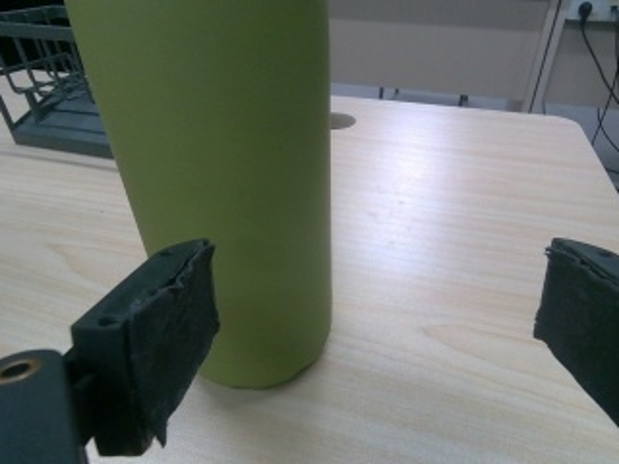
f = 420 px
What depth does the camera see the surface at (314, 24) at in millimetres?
It's 111 millimetres away.
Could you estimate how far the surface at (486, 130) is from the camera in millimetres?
It's roughly 415 millimetres from the lens.
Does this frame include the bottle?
yes
